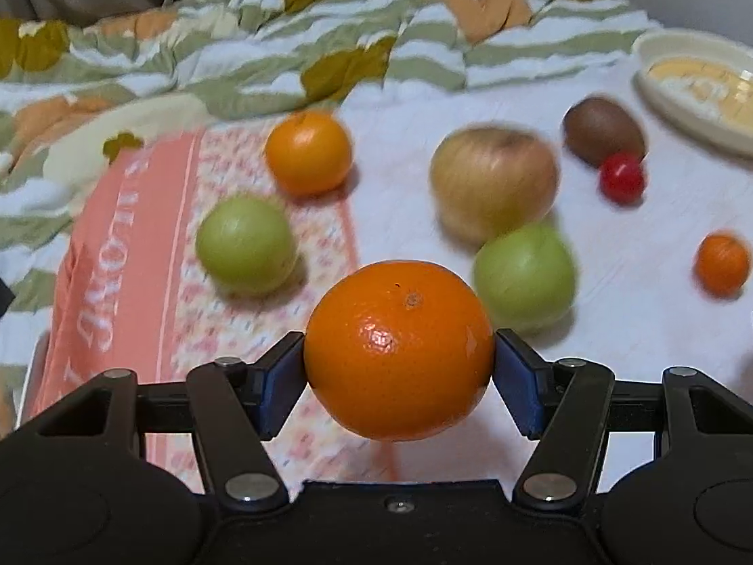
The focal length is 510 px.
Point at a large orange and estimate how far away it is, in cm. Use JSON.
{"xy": [400, 337], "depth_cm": 12.7}
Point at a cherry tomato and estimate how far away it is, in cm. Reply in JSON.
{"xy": [622, 181], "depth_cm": 30.0}
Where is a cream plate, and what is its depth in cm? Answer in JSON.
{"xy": [712, 86], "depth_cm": 41.5}
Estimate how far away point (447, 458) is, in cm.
20.5
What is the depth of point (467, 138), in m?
0.268
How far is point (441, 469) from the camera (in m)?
0.201
